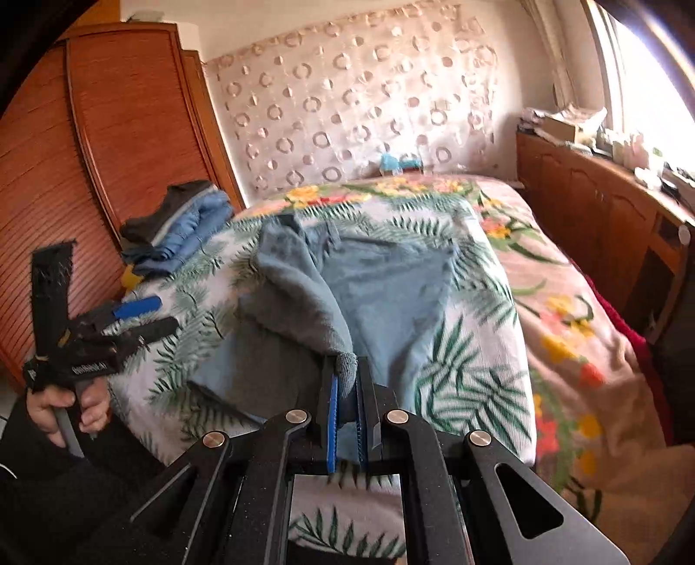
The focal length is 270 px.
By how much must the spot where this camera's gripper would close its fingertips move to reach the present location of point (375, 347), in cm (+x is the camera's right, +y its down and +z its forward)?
(2.2, 0.1, 6.7)

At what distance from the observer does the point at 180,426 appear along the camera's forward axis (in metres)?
0.181

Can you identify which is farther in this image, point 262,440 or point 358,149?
point 358,149

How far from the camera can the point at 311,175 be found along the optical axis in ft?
6.948

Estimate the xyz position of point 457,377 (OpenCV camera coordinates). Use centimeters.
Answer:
(8.0, 5.6, 17.3)

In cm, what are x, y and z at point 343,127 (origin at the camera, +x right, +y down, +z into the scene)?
(-0.7, -132.5, 180.3)

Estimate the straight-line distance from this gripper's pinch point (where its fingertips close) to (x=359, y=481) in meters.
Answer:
0.077

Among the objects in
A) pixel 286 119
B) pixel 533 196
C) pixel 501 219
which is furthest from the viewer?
pixel 286 119

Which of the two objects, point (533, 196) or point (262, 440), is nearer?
point (262, 440)

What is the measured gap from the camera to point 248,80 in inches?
62.42

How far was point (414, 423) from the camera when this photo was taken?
0.074 metres

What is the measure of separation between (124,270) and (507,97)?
257.5 cm

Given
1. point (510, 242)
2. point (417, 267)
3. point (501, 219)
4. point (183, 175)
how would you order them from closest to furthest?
point (417, 267), point (510, 242), point (501, 219), point (183, 175)

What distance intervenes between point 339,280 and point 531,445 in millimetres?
220

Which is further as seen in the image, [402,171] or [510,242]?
[402,171]

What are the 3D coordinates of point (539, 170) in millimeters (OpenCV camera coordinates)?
(1303, -851, 1304)

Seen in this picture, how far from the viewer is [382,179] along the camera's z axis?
141.9 centimetres

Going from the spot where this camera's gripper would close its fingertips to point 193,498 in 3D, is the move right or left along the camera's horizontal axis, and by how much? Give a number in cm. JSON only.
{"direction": "left", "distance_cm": 3.6}

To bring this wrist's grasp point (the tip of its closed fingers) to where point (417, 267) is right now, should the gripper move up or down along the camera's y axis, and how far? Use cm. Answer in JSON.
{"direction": "up", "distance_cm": 6.7}

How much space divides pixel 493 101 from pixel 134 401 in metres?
2.373

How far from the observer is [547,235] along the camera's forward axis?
4.338 feet

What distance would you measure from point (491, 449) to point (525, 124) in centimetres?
222.9

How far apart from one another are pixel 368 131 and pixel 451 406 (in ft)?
6.992

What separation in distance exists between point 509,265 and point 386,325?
0.612 meters

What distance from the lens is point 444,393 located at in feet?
0.545

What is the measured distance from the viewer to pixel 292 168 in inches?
82.44

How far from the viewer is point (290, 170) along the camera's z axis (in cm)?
211.2
